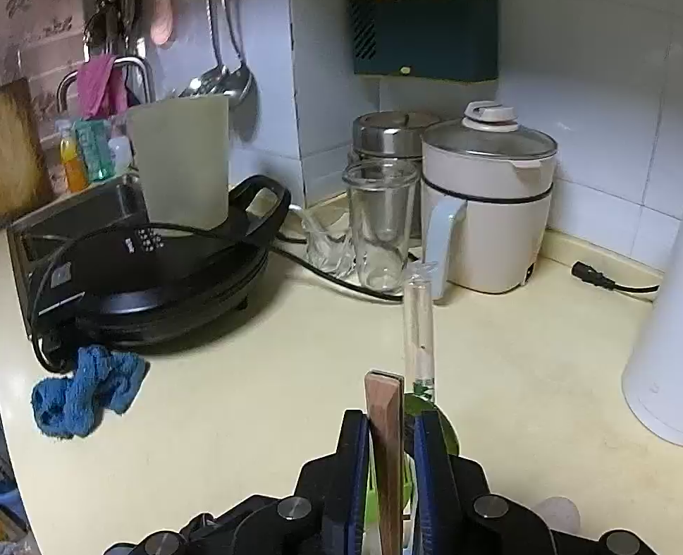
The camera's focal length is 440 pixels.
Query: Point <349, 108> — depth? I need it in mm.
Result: 670 millimetres
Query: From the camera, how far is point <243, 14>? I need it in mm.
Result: 598 millimetres
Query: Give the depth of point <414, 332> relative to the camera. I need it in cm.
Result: 16.0 centimetres
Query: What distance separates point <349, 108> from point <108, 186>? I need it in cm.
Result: 85.2 centimetres
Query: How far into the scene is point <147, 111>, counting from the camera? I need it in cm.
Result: 43.8 centimetres
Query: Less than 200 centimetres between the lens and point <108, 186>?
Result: yes
